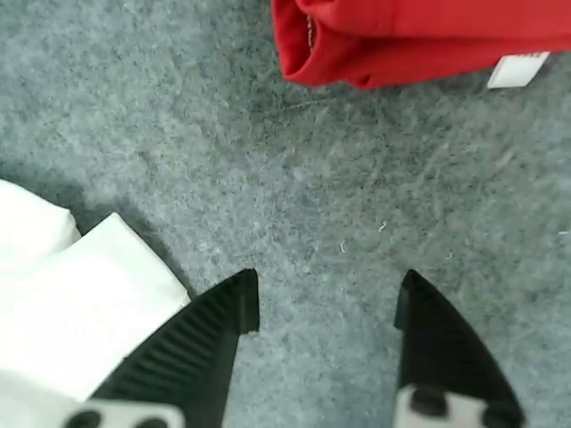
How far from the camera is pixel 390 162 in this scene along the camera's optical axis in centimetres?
16.3

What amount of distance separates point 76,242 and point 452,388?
140 millimetres

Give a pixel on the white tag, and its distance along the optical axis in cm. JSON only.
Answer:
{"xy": [517, 69], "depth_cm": 14.0}

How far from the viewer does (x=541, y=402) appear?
201mm

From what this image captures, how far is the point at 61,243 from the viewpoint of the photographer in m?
0.159

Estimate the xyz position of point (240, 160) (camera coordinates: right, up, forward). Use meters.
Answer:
(-0.018, 0.023, 0.163)

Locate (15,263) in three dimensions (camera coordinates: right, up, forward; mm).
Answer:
(-105, -19, 158)

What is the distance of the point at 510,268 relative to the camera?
17.7 centimetres

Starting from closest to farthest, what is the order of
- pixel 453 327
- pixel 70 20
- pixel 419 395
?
1. pixel 419 395
2. pixel 453 327
3. pixel 70 20

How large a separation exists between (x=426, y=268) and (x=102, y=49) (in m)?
0.158

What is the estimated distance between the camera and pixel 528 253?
6.88 inches

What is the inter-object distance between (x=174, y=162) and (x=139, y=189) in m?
0.019

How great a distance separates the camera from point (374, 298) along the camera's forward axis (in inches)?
7.17

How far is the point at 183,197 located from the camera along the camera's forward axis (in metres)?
0.168

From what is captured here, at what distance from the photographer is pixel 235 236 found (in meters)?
0.173

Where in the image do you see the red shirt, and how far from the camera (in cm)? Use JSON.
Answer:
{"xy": [429, 36], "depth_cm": 10.7}

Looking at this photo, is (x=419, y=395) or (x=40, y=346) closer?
(x=419, y=395)

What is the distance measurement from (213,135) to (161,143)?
0.070 feet

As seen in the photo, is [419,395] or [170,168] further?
[170,168]
